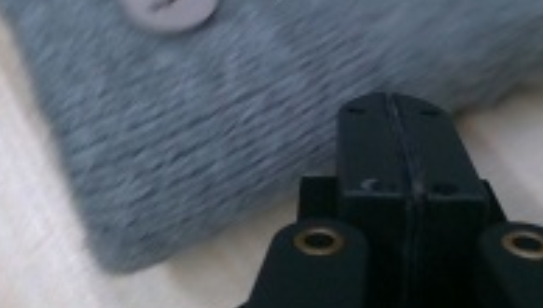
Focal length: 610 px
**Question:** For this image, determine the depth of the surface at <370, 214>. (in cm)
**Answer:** 7.8 cm

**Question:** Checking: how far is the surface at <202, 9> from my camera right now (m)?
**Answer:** 0.130 m

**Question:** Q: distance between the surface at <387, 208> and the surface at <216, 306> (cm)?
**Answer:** 5.9 cm

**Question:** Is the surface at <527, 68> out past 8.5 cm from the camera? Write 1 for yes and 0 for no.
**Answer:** 1

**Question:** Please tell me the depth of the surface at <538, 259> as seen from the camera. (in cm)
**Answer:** 6.8 cm

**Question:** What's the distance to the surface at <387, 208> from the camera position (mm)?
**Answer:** 78 mm

